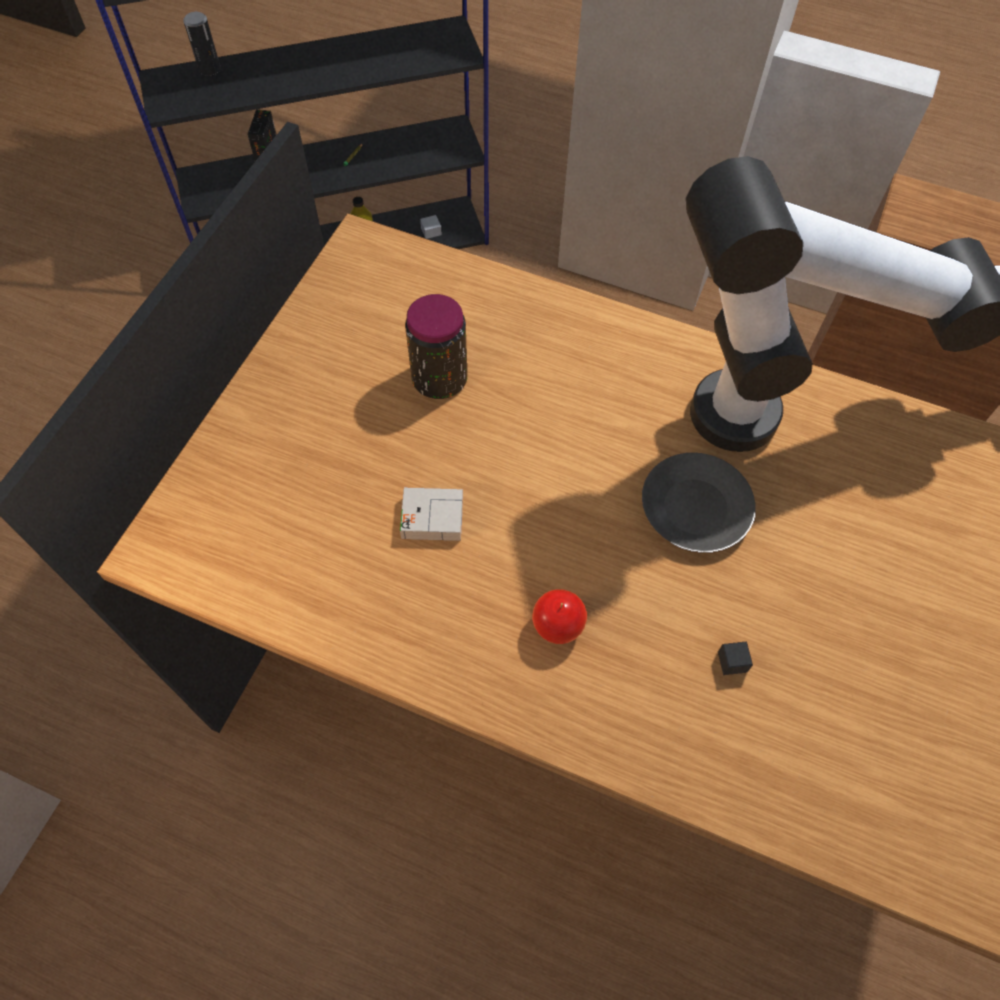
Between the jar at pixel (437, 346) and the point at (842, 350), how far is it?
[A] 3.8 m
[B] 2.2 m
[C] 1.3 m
[C] 1.3 m

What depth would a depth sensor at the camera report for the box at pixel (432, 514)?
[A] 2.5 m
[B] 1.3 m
[B] 1.3 m

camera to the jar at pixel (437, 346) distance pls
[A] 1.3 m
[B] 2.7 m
[A] 1.3 m

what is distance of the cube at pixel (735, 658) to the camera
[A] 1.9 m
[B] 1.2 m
[B] 1.2 m

